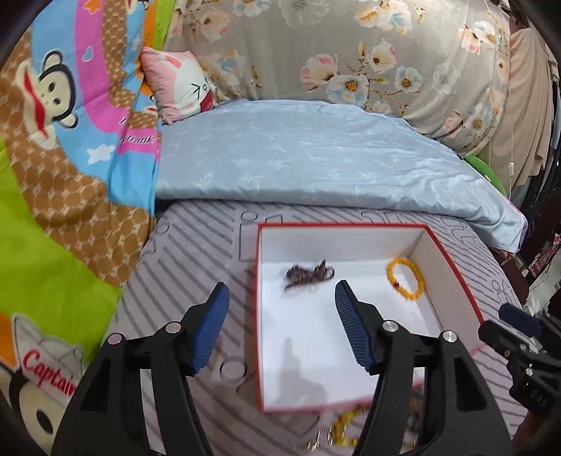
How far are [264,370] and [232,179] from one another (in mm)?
295

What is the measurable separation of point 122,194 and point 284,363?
362 mm

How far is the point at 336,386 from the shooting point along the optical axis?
0.158 meters

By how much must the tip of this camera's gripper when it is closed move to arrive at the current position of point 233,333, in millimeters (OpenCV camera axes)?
(-47, 72, 66)

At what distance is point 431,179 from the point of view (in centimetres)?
46.5

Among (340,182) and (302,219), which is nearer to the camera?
(302,219)

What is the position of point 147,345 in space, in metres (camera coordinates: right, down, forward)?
(-0.053, 0.046, 0.063)

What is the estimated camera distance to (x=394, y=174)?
1.433 ft

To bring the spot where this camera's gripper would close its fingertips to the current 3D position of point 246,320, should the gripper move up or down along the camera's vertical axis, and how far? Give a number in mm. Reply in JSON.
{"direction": "down", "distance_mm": 62}

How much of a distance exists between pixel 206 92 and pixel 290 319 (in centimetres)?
96.2

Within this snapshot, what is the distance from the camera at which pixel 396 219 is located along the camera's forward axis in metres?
0.364

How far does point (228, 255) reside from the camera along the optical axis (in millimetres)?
277

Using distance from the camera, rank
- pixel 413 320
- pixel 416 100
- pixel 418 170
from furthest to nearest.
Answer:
pixel 416 100 > pixel 418 170 > pixel 413 320

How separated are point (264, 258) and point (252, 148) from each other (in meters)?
0.306

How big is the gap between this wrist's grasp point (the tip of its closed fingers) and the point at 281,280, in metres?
0.125

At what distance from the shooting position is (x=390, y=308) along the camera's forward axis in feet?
0.735

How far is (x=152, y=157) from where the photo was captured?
1.222 ft

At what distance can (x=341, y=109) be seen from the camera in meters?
0.906

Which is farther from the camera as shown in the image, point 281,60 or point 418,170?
point 281,60

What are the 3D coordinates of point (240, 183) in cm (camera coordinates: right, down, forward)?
(-6.7, -7.4, 35.1)

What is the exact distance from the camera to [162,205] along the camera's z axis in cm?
35.3

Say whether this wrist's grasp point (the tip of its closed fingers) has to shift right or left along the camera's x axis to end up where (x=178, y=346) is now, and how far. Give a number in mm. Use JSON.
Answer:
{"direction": "left", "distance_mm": 38}

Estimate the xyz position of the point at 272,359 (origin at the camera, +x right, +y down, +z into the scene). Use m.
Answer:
(-0.008, 0.126, 0.179)

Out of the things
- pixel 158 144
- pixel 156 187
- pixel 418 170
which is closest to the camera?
pixel 156 187

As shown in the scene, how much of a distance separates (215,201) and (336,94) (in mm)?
928

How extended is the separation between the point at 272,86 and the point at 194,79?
0.391 m

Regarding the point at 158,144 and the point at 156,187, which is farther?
the point at 158,144
